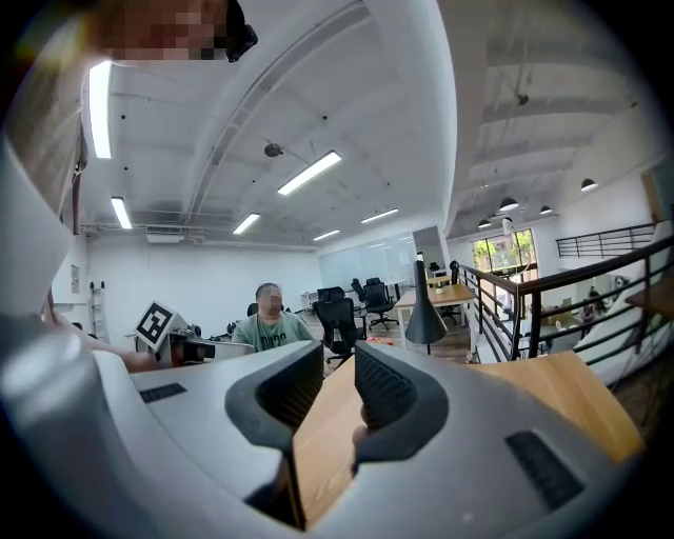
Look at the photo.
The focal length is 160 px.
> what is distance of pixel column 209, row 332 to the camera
337.6 centimeters
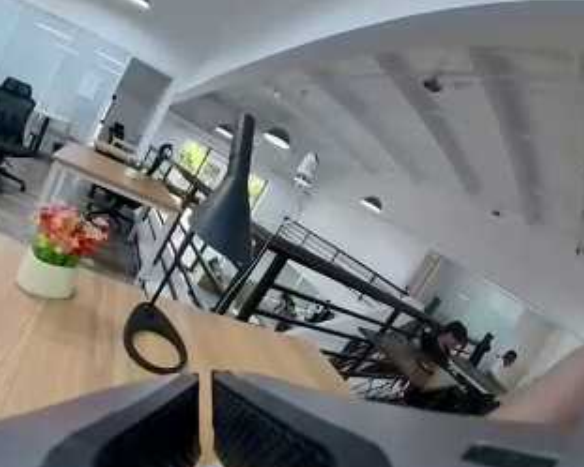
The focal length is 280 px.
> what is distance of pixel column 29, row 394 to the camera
24.3 centimeters
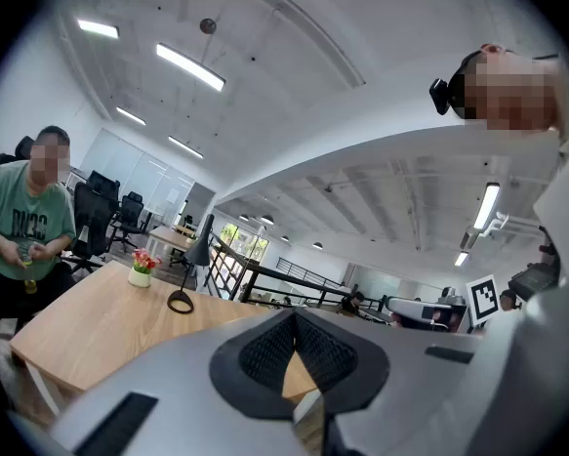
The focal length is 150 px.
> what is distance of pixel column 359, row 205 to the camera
384.1 centimeters
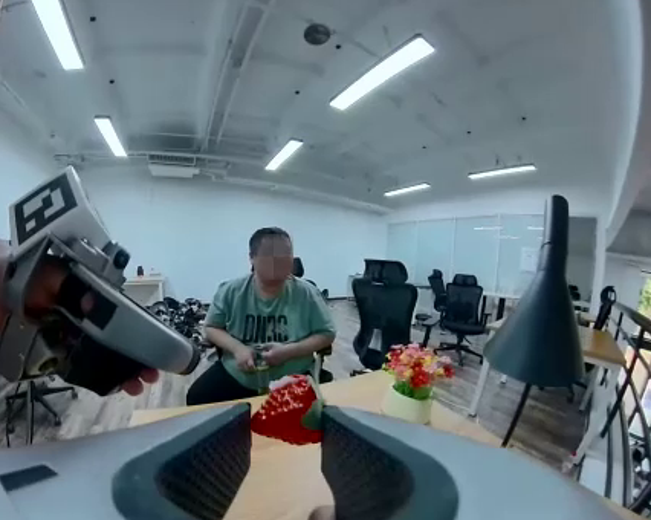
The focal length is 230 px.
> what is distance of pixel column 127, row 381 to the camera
12.1 centimeters
